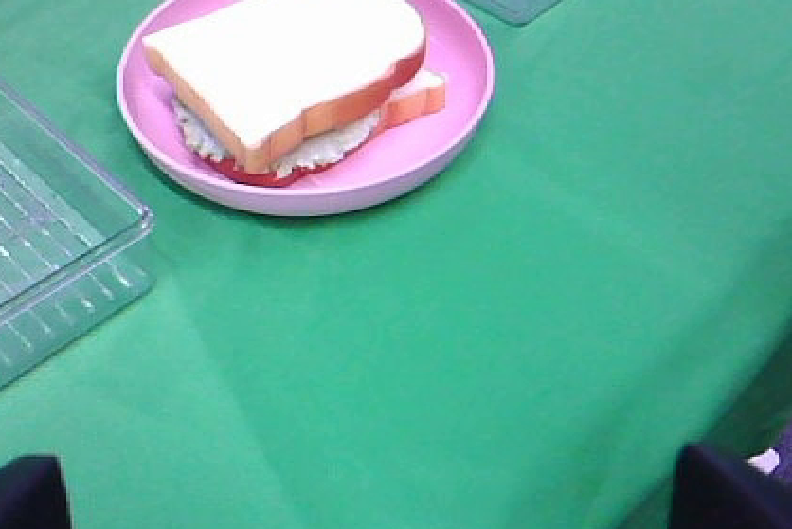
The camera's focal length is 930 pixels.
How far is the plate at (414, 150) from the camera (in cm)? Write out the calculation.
Actual span ≈ 20.6 cm
Edges: (118, 87), (491, 87)
Span in the image = 491 - 118 = 373 px
Distance from the camera = focal length × actual span / span in the image = 930 × 20.6 / 373 = 51.4 cm
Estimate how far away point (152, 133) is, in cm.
51.4
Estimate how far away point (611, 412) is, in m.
0.419
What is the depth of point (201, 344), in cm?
44.0
